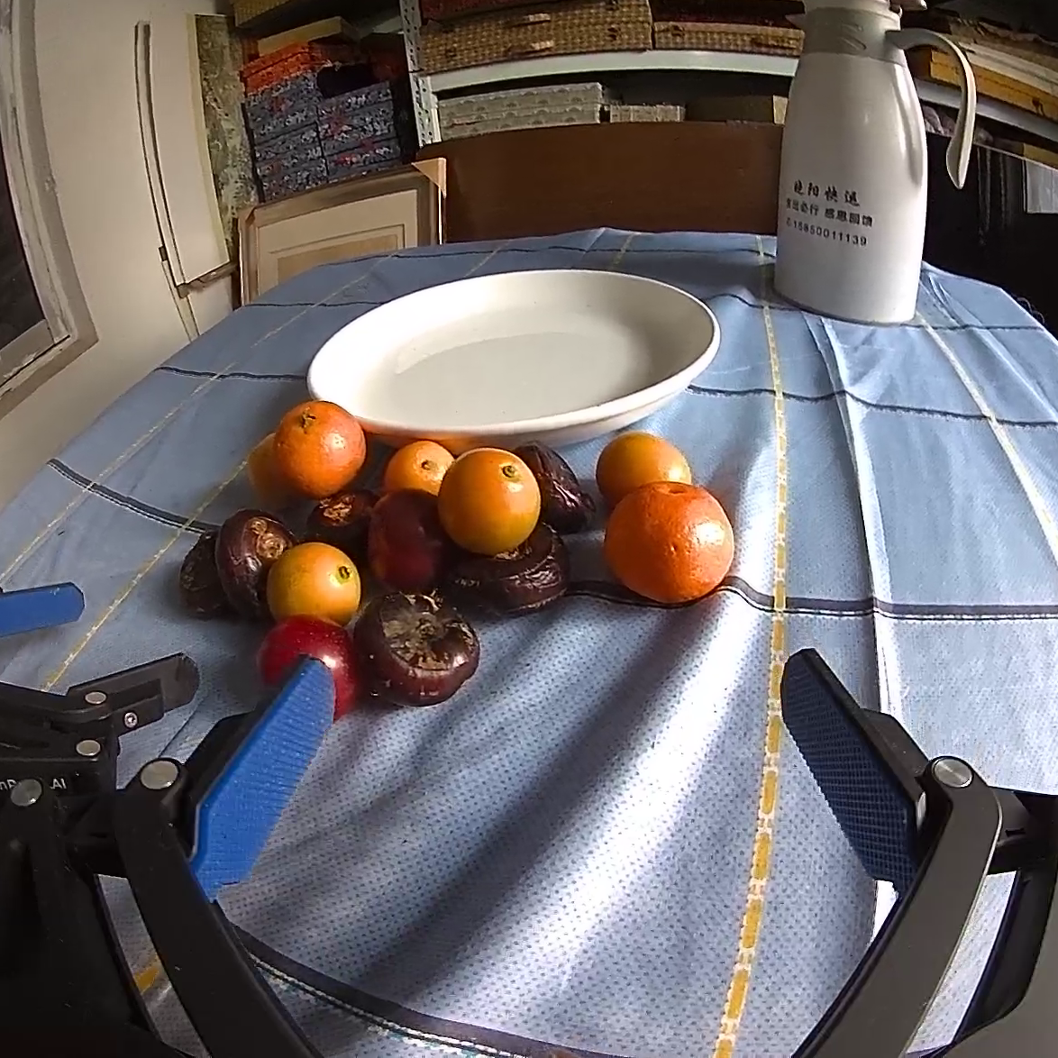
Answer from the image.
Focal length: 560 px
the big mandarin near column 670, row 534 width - 46 mm
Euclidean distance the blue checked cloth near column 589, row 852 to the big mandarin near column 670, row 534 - 105 mm
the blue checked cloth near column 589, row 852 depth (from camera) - 130 mm
